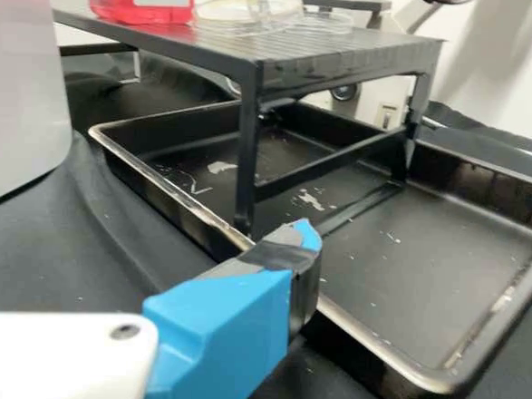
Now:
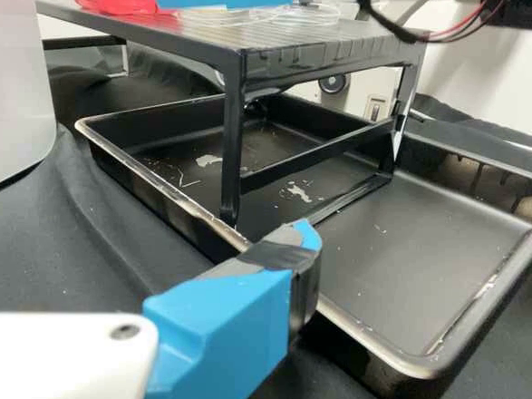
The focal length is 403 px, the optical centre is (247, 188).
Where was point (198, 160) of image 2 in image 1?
[209, 166]
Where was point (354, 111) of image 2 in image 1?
[365, 119]
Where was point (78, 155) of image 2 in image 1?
[93, 162]
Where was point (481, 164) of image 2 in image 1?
[495, 173]
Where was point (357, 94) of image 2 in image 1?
[368, 101]
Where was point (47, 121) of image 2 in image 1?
[62, 127]
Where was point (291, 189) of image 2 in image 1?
[303, 196]
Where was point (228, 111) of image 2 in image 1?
[244, 121]
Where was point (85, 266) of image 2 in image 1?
[100, 272]
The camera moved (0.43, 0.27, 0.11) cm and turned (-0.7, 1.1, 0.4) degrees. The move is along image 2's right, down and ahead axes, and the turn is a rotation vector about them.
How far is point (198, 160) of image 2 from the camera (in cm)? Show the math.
In image 1: (209, 166)
Lens distortion: small
Corrected for the turn = (209, 166) rotated by (0.7, -1.1, -0.4) degrees = (201, 161)
Parallax in x = 201 - 198 = 3 px, too small to triangulate
Estimated depth ≈ 44.0 cm
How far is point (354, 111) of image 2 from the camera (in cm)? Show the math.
In image 1: (365, 119)
Lens distortion: small
Corrected for the turn = (365, 119) rotated by (0.7, -1.1, -0.4) degrees = (356, 114)
Parallax in y = 114 - 111 = 3 px, too small to triangulate
Estimated depth ≈ 56.1 cm
